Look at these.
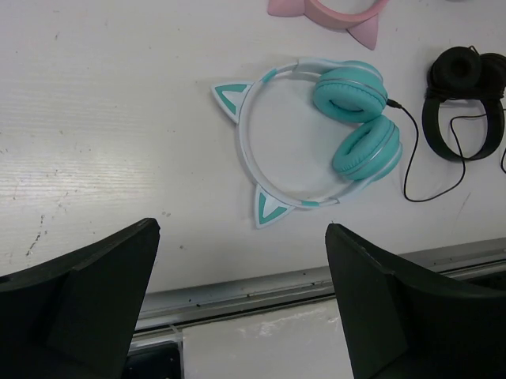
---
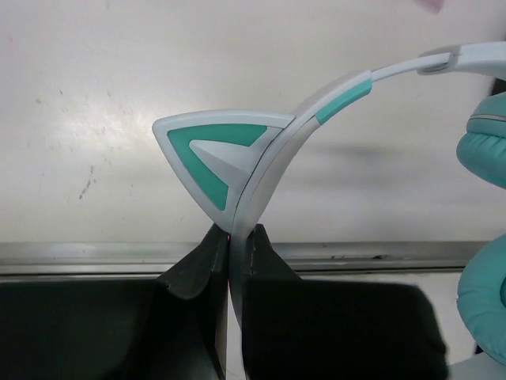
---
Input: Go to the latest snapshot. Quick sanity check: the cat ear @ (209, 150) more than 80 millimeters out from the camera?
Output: yep
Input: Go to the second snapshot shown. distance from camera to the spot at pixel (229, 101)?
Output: 373 millimeters, roughly.
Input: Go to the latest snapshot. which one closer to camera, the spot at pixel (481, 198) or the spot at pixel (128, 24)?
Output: That would be the spot at pixel (128, 24).
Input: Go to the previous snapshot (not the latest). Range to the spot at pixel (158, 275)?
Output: I'd estimate 335 millimeters.
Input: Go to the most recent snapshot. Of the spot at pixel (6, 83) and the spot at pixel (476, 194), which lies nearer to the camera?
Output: It looks like the spot at pixel (6, 83) is nearer.
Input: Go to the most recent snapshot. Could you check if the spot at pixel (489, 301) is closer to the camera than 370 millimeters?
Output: yep
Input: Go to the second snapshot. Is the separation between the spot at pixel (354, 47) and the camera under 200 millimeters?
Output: nope
